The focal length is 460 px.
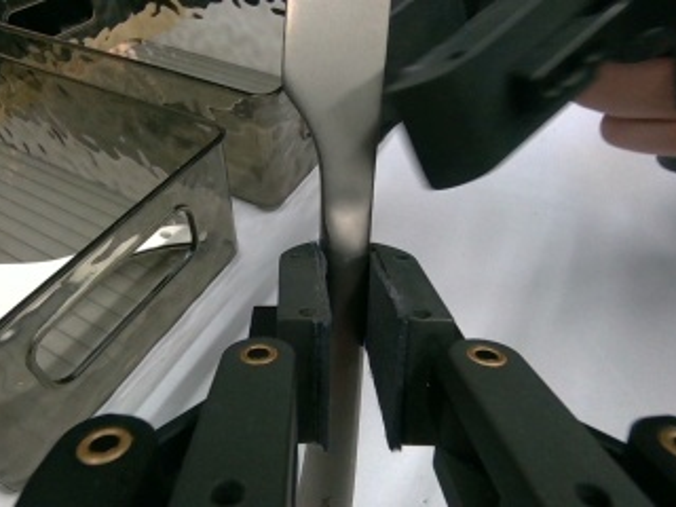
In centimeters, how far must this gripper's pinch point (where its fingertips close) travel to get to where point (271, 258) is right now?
14.5

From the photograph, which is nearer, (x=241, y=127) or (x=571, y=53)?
(x=571, y=53)

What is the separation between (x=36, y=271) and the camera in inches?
8.76

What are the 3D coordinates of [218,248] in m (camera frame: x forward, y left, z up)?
(0.230, 0.061, 0.003)

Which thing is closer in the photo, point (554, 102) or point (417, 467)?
point (554, 102)

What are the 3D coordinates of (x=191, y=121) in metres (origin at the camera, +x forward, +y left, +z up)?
(0.207, 0.068, 0.061)

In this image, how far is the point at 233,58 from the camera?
0.41 metres

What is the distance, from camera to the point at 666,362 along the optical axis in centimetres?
22.4

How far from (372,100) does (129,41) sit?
434 mm

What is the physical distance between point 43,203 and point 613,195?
0.36 meters

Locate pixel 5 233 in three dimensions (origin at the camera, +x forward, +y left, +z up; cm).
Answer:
(26.0, 20.1, 1.2)

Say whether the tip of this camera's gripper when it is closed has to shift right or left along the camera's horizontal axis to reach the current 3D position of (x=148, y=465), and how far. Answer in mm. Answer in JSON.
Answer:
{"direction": "left", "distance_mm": 23}

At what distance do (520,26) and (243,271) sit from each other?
190mm

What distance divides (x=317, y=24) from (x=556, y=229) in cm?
23.7

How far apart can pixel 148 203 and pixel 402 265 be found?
0.11m

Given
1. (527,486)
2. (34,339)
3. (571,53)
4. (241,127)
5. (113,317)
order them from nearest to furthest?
(527,486), (571,53), (34,339), (113,317), (241,127)

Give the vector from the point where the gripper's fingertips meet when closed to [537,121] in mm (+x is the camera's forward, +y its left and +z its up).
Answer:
(-21, -38, 34)

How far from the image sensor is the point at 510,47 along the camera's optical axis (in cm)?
8.3

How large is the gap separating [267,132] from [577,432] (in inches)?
8.32

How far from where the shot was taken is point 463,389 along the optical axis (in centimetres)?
6.6

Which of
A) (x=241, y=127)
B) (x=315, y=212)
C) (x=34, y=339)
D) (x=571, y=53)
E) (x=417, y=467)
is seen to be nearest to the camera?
(x=571, y=53)

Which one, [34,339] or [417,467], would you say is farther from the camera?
[417,467]

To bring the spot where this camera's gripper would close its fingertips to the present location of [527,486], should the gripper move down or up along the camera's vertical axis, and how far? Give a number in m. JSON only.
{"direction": "down", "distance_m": 0.017}

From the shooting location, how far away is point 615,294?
0.25 meters

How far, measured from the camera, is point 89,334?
213mm

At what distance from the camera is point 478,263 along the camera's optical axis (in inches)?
10.21

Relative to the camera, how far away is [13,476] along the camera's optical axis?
0.16m
